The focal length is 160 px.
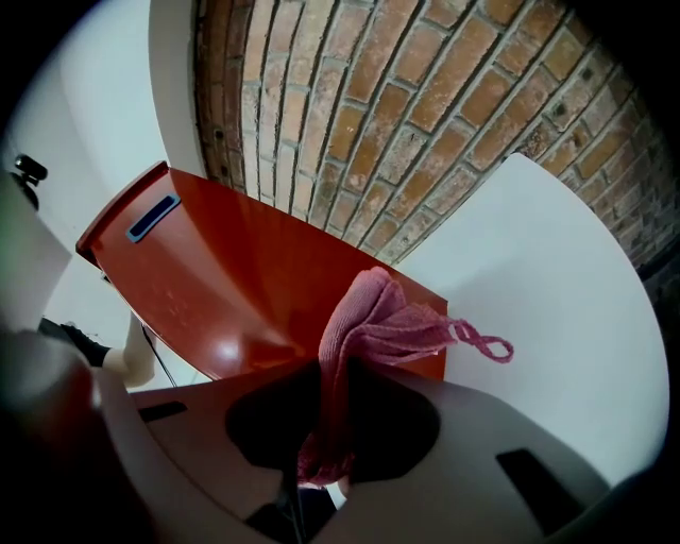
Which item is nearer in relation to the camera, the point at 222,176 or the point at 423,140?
the point at 423,140

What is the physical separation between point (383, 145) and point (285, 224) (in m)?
0.251

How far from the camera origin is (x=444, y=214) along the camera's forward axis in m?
0.301

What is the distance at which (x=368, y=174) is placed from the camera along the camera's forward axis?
0.301m

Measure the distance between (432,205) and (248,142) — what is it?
47.6 centimetres

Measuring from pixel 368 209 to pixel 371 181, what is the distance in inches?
2.92

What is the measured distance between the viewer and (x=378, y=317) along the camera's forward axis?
10.7 centimetres

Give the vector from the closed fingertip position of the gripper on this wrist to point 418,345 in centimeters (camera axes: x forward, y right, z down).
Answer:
(-0.1, 6.7, -0.5)

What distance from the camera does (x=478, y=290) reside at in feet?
0.742

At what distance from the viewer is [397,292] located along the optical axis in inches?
4.42

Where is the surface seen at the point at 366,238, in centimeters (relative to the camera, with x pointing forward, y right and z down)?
(45.0, 8.7, -12.2)

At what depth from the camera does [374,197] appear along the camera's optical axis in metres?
0.339

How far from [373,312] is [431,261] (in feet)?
1.057

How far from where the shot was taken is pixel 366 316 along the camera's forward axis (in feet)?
0.346

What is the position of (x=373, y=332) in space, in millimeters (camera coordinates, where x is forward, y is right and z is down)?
(104, 25, 35)

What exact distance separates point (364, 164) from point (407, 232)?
195 millimetres

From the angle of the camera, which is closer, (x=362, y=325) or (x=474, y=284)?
(x=362, y=325)

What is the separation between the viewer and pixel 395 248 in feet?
1.431

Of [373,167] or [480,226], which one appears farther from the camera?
[373,167]

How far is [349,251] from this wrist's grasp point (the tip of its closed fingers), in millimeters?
118

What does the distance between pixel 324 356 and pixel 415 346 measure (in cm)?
6.7

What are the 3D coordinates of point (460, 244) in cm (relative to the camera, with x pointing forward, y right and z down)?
(27.2, 25.1, -7.2)

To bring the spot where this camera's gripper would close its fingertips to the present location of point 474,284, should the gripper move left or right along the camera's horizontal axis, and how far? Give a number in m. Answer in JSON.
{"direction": "right", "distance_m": 0.256}

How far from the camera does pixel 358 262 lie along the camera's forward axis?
0.590 feet

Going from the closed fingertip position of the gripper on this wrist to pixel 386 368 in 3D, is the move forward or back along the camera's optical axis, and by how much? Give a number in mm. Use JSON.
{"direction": "back", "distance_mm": 24}

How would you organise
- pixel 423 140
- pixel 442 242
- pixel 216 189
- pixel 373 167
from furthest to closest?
1. pixel 442 242
2. pixel 373 167
3. pixel 423 140
4. pixel 216 189

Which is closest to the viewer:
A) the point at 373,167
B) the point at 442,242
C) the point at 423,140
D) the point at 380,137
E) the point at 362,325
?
the point at 362,325
